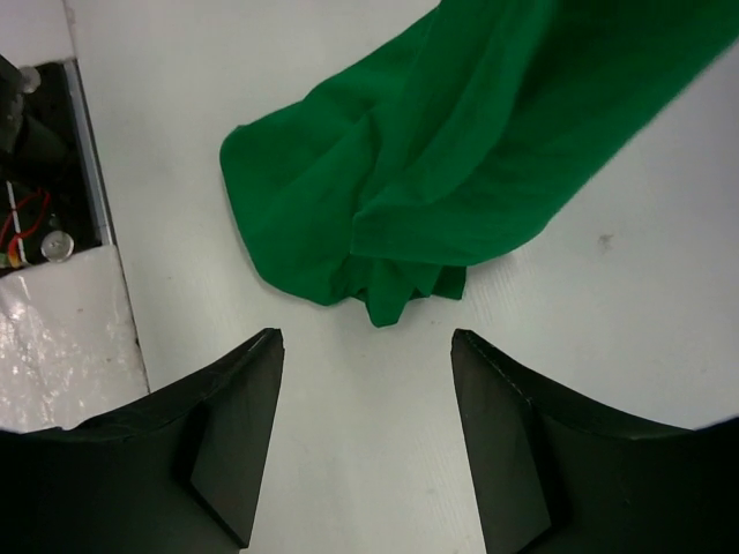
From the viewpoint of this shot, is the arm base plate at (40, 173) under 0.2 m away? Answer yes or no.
no
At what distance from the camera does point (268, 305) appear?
Around 0.418 m.
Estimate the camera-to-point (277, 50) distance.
It's 0.455 m away.
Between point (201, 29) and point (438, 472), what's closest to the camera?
Point (438, 472) is closer.
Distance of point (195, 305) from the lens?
It's 0.420 m away.
